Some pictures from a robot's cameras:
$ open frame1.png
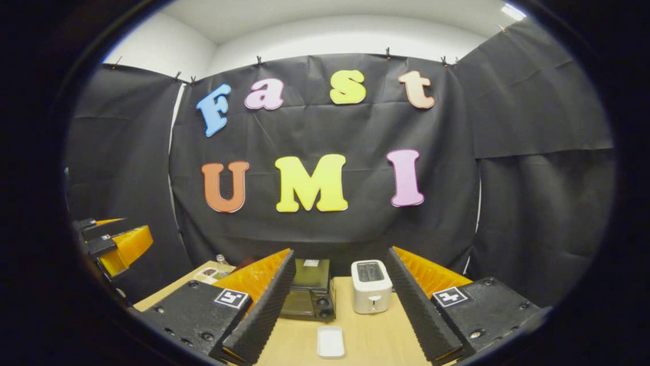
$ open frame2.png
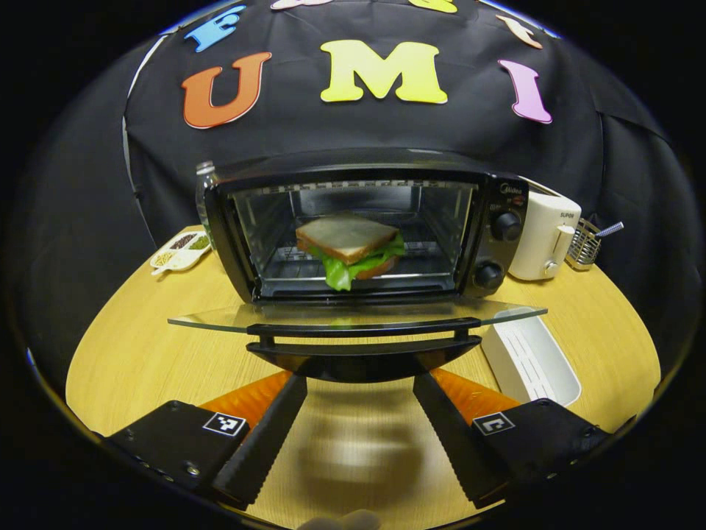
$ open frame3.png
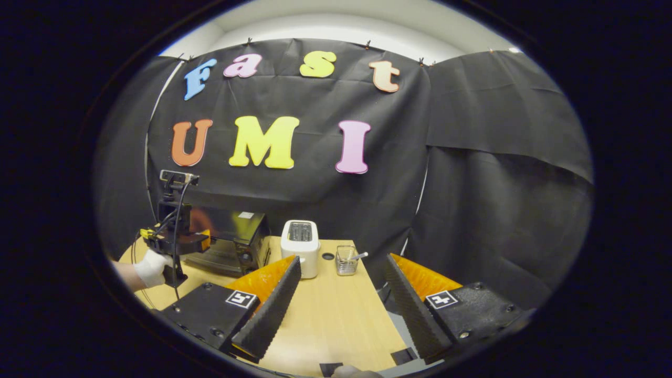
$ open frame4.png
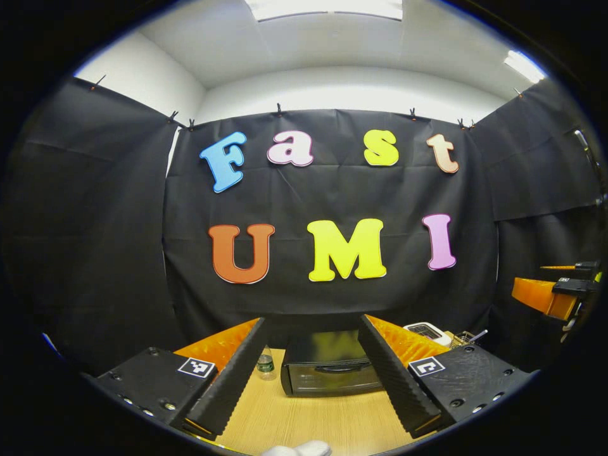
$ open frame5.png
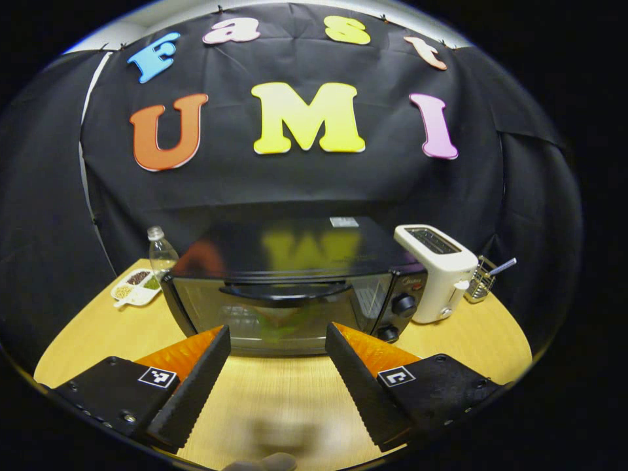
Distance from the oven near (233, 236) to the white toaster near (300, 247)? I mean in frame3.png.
Around 20.1cm.
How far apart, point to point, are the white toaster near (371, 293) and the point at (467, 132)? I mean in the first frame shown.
Close to 100.6cm.
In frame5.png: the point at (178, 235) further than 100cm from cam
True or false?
False.
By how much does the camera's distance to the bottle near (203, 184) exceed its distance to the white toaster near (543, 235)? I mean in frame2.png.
Roughly 4.5cm.
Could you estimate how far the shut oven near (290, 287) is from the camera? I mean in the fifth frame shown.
About 19.8cm.
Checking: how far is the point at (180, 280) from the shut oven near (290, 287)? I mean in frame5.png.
It comes to 12.6cm.
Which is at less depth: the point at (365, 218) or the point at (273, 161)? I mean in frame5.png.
Going with the point at (365, 218).
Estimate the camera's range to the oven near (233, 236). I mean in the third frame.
Somewhere near 39.4cm.
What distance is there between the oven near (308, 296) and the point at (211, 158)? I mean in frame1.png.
That's roughly 88.8cm.
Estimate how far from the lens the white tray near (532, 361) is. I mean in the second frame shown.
I'd estimate 17.1cm.
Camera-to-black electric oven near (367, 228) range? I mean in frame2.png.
Maybe 28.4cm.
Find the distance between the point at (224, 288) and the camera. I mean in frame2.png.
33.5cm.
